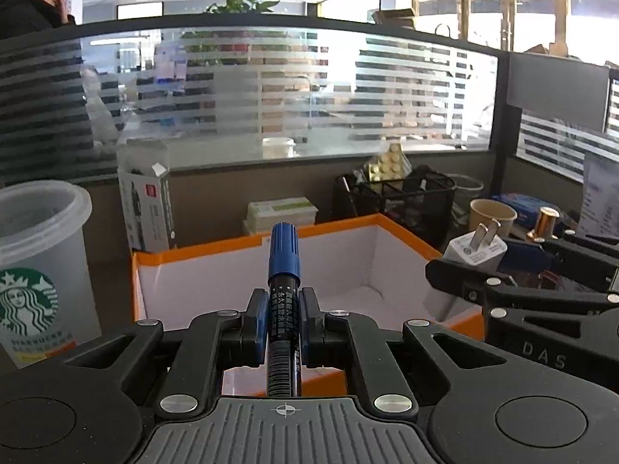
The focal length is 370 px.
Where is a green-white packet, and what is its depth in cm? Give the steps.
Location: (284, 210)
Endpoints: (244, 219), (317, 211)
Span in pixels = √((317 - 244)² + (219 - 211)²) = 73 px
Actual span ≈ 10.8 cm
Distance = focal length · actual span / span in pixels = 370 · 10.8 / 73 = 54.7 cm
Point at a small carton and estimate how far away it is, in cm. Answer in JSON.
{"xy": [147, 203], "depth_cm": 44.0}
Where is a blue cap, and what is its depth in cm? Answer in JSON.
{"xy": [284, 257], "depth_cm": 15.6}
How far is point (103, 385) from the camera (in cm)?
6.1
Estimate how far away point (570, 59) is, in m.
0.473
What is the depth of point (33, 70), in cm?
37.7
